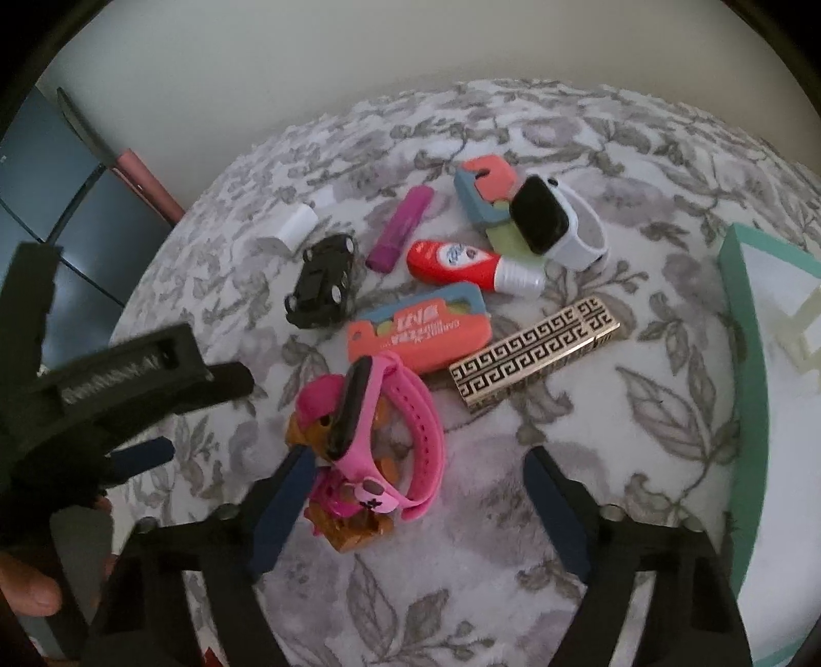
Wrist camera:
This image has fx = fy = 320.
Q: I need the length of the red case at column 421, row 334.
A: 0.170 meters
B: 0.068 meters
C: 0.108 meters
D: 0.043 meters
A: B: 0.068 meters
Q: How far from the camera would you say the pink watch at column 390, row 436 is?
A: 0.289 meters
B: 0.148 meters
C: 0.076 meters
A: B: 0.148 meters
